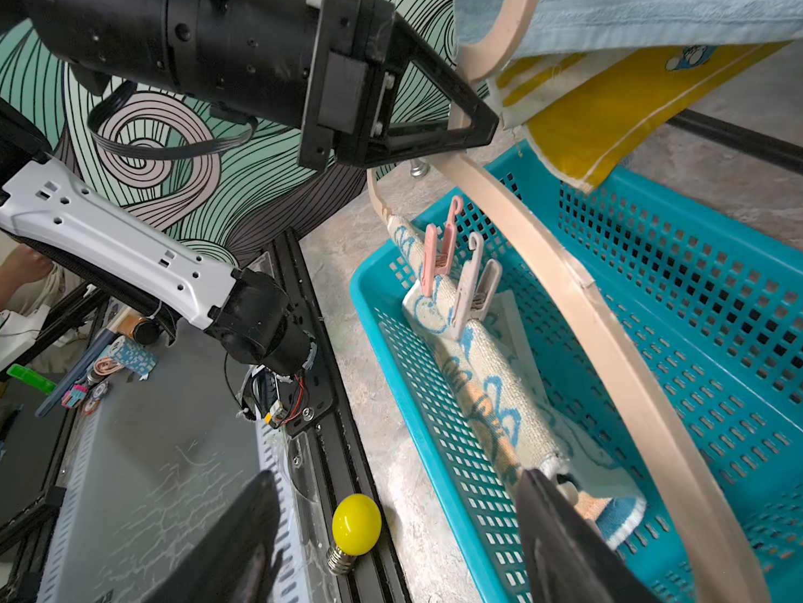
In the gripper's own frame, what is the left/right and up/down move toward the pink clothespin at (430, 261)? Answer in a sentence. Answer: The alignment correction needed for the pink clothespin at (430, 261) in the gripper's frame is 27 mm right and 22 mm down.
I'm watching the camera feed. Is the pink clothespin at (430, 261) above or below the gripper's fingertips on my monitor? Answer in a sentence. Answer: In the photo, the pink clothespin at (430, 261) is above the gripper's fingertips.
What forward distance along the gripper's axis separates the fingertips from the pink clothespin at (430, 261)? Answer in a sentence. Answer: The forward distance from the fingertips along the tool axis to the pink clothespin at (430, 261) is 191 mm.
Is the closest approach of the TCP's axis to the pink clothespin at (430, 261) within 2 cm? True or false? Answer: false
